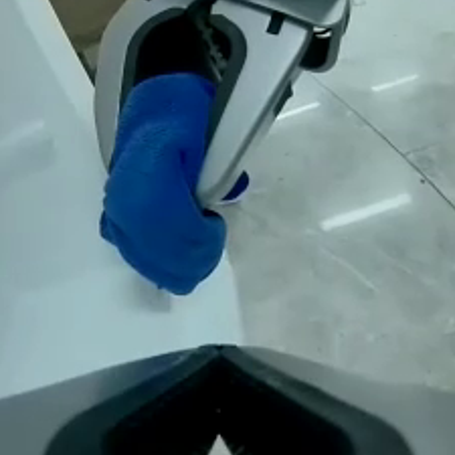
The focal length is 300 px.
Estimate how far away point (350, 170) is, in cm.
37.9
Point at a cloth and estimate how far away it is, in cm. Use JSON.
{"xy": [152, 217], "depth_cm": 12.2}
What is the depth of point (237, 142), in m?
0.131
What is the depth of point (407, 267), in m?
0.258
